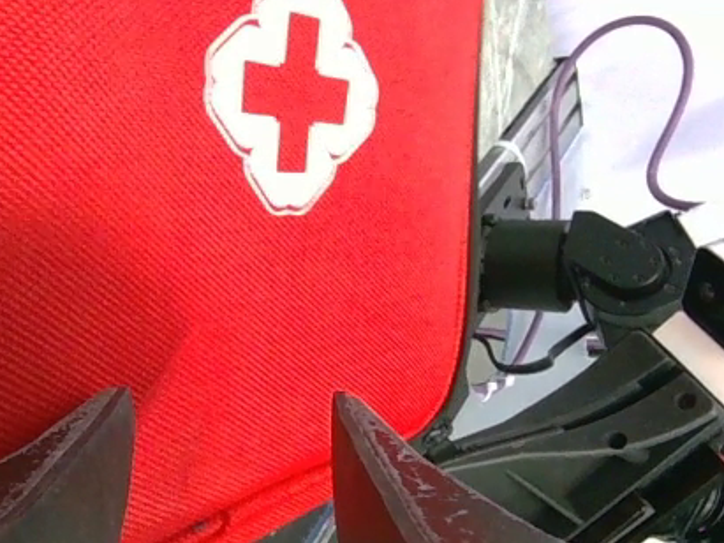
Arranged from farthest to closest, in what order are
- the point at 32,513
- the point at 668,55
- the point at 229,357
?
the point at 668,55, the point at 229,357, the point at 32,513

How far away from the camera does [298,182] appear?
202 mm

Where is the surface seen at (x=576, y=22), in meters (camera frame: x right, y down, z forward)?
(0.191, -0.225, 0.735)

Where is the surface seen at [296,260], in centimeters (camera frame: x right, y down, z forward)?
(-1.8, -0.3, 20.5)

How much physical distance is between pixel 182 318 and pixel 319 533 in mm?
256

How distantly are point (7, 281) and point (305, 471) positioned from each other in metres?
0.119

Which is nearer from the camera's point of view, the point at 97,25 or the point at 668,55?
the point at 97,25

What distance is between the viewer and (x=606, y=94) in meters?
0.762

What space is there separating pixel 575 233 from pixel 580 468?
19.9 cm

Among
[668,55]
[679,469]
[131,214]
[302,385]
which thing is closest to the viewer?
[131,214]

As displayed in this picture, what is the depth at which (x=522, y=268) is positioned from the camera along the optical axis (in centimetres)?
51.7

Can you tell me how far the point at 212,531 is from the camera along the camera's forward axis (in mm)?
187

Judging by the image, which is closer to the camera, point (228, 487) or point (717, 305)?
point (228, 487)

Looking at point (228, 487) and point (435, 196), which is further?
point (435, 196)

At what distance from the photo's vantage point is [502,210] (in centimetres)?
58.3

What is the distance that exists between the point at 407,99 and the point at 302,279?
0.239 feet

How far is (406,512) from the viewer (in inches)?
3.41

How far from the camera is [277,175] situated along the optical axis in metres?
0.194

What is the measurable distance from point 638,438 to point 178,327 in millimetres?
233

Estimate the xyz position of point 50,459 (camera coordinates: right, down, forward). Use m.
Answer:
(-0.042, 0.025, 0.097)

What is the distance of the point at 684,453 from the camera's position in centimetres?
34.0

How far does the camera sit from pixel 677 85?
2.396ft
